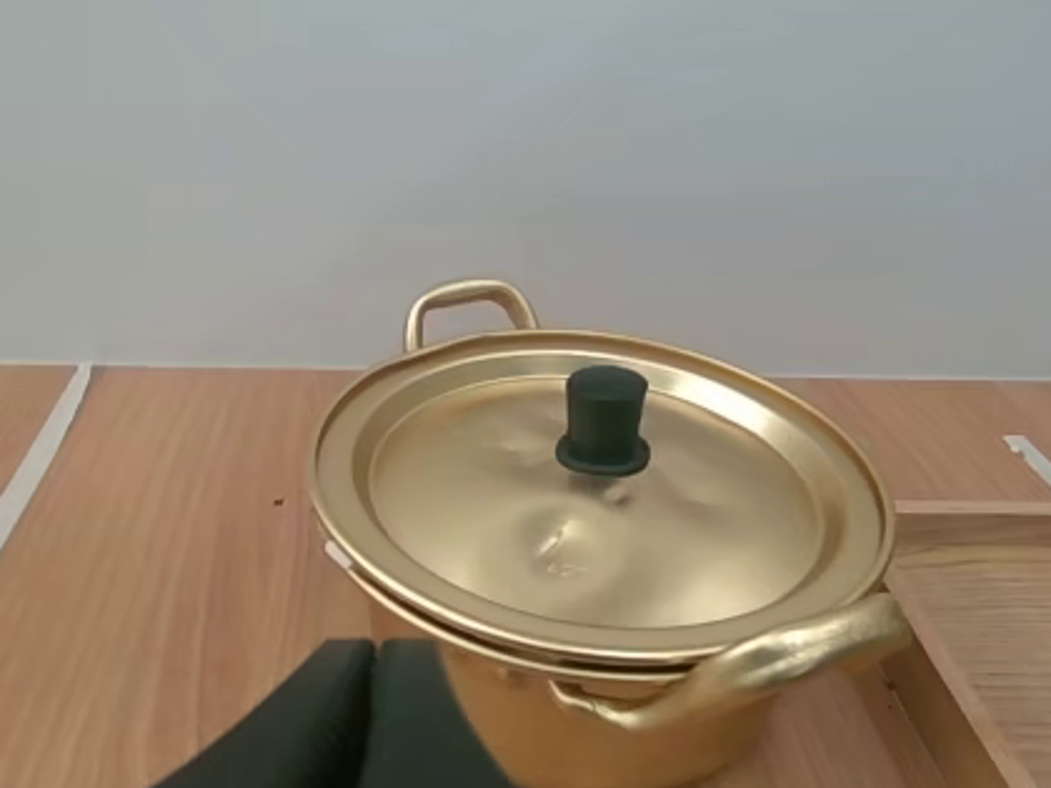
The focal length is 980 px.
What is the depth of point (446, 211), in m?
0.455
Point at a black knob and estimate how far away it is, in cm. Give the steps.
Location: (606, 416)
Opposite edges: (600, 474), (609, 365)
Size in pixels = √((609 - 600)² + (474 - 365)²) = 109 px
Physical size ≈ 3.2 cm
Distance from the camera = focal length × physical size / size in pixels = 980 × 3.2 / 109 = 28.8 cm
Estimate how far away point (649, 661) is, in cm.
21.8
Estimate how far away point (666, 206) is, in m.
0.459
